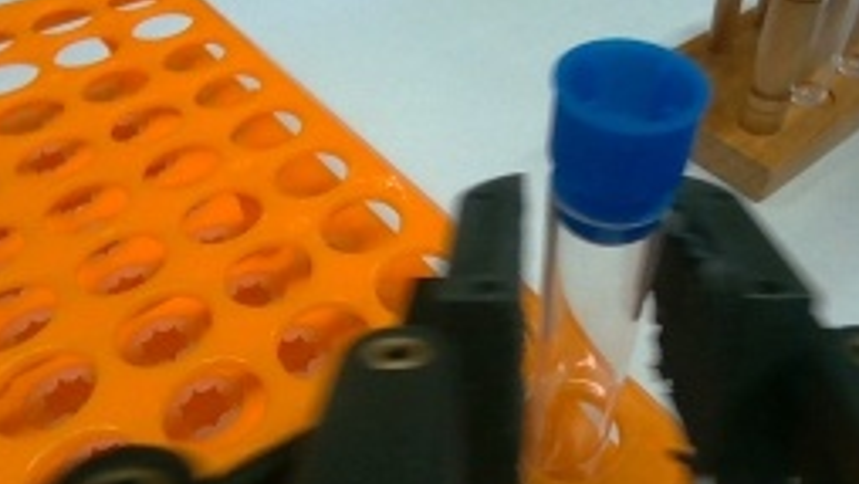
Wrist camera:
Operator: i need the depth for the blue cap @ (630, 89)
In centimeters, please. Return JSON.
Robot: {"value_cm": 8}
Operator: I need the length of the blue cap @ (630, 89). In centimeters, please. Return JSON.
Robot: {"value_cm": 2}
